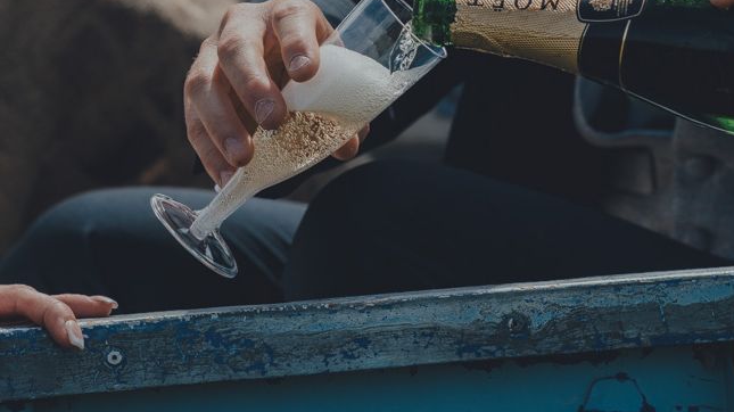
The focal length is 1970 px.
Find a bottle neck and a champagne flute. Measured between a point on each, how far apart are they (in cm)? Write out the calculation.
Bottle neck: pixel (502, 22), depth ≈ 121.8 cm
Champagne flute: pixel (314, 116), depth ≈ 115.6 cm
Gap in the image plane ≈ 12.6 cm
Depth gap = 121.8 - 115.6 = 6.2 cm
Total distance = sqrt(gap in the image plane^2 + depth gap^2) = sqrt(12.6^2 + 6.2^2) = 14.0 cm
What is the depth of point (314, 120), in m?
1.158
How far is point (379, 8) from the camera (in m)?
1.158
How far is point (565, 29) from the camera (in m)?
1.223
